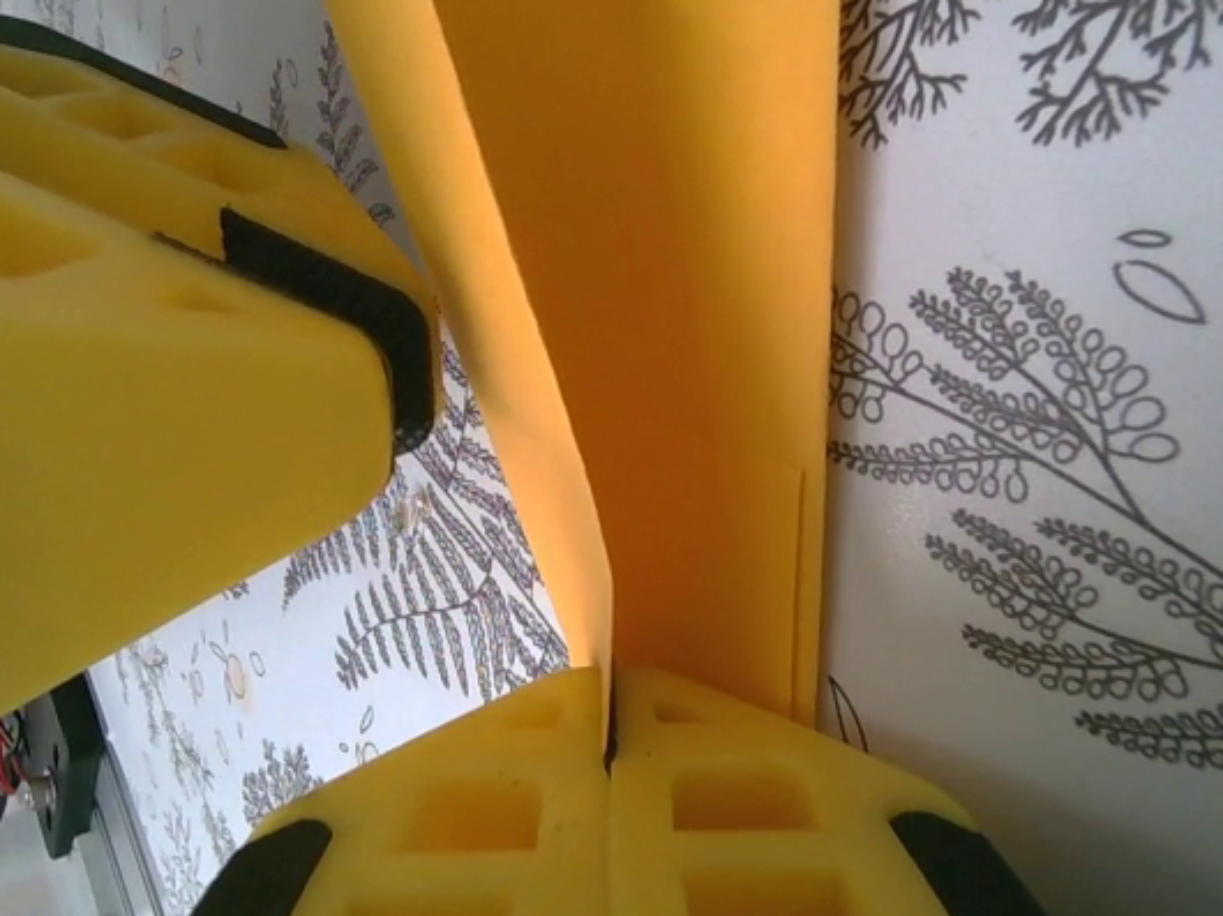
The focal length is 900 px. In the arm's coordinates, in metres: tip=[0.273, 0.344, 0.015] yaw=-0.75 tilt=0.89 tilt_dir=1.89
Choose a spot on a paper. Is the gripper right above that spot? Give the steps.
Paper: at (661, 162)
Where the gripper would land: (644, 696)
Gap right in the image ≈ 0.008 m
Gap up in the image ≈ 0.056 m
Image right, in the arm's axes = (cos(yaw), sin(yaw)) = (cos(-0.75), sin(-0.75)) = (0.732, -0.682)
Image up, in the arm's axes = (-sin(yaw), cos(yaw)) = (0.682, 0.732)
Move = gap right × image right + gap up × image up = 0.008 × (0.732, -0.682) + 0.056 × (0.682, 0.732) = (0.044, 0.036) m
New position = tip + move = (0.273, 0.344) + (0.044, 0.036) = (0.317, 0.380) m
Distance to move = √(0.044² + 0.036²) = 0.057 m
Lined up (within 0.02 m)? 0.057 ≥ 0.02, so no
